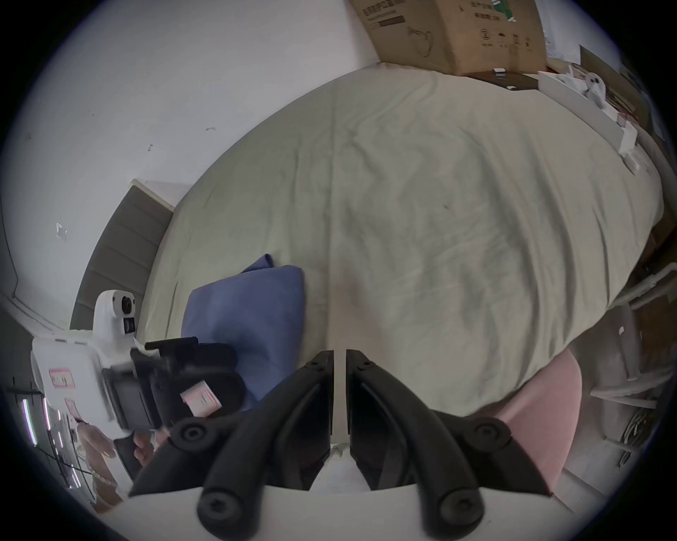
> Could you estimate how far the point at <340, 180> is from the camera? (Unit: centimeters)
28.1
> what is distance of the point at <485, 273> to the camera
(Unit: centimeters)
15.0
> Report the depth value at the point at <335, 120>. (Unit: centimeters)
39.4
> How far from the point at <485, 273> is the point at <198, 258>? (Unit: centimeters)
54.1
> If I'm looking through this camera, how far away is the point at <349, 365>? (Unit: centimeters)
8.9
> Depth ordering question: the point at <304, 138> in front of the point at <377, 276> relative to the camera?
No.
